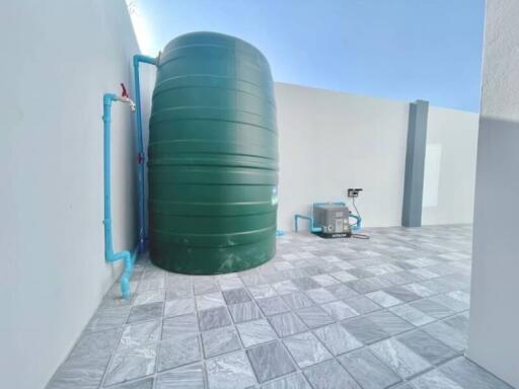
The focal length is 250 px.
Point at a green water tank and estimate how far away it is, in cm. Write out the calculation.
Pixel: (213, 156)
Edges: (211, 274), (213, 32)
Span in the image = √((213 − 211)² + (274 − 32)²) = 242 px
Actual span ≈ 164.5 cm
Distance from the camera = focal length × actual span / span in the image = 250 × 164.5 / 242 = 169.9 cm
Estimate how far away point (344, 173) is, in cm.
308.5
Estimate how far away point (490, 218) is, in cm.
106.3
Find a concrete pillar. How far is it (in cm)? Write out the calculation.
Pixel: (415, 164)
Edges: (411, 226), (420, 100)
Span in the image = √((420 − 411)² + (226 − 100)²) = 126 px
Actual span ≈ 167.1 cm
Distance from the camera = focal length × actual span / span in the image = 250 × 167.1 / 126 = 331.5 cm
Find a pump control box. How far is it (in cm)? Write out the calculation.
Pixel: (331, 220)
Edges: (313, 207), (351, 235)
Span in the image = √((351 − 313)² + (235 − 207)²) = 47 px
Actual span ≈ 51.0 cm
Distance from the camera = focal length × actual span / span in the image = 250 × 51.0 / 47 = 271.3 cm
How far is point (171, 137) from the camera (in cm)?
168.4
